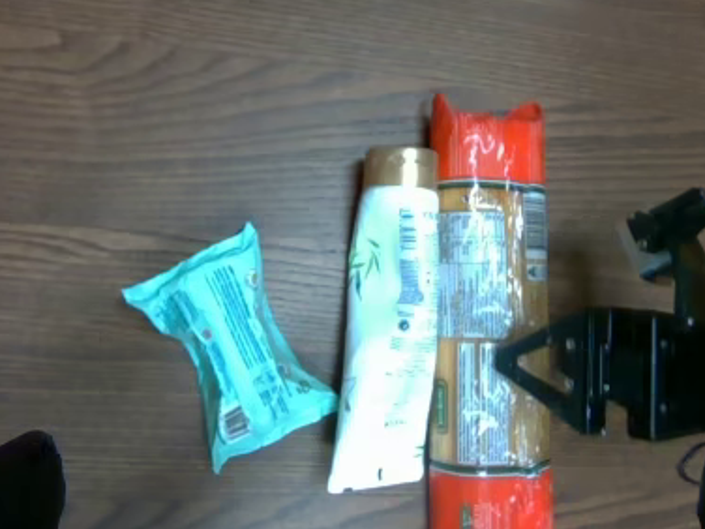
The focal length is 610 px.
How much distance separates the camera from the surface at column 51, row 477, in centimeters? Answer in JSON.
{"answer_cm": 9.5}

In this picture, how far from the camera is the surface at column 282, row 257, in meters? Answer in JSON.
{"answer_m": 0.397}

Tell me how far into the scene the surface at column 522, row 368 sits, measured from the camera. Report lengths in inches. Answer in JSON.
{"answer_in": 14.1}

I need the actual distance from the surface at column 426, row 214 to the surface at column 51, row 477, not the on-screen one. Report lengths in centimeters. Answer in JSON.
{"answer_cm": 29.7}

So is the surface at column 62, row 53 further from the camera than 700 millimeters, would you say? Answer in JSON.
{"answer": false}

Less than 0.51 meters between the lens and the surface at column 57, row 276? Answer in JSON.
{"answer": true}

